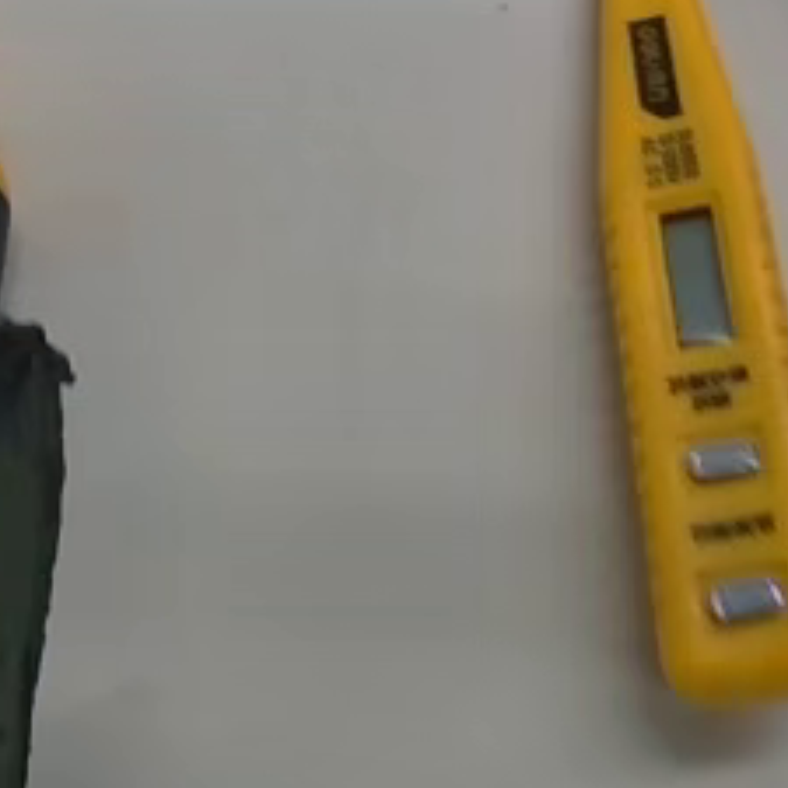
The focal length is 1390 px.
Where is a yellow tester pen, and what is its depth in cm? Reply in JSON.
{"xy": [751, 621], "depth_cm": 13.8}
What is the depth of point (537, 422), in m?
0.154
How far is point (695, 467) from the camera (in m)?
0.146
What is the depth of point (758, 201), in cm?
15.7
